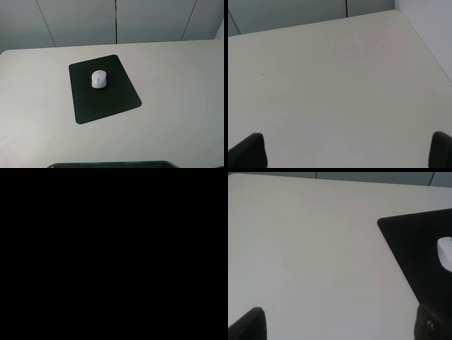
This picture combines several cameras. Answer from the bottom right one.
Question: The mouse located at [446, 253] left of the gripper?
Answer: No.

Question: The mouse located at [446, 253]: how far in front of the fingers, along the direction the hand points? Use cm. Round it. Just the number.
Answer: 29

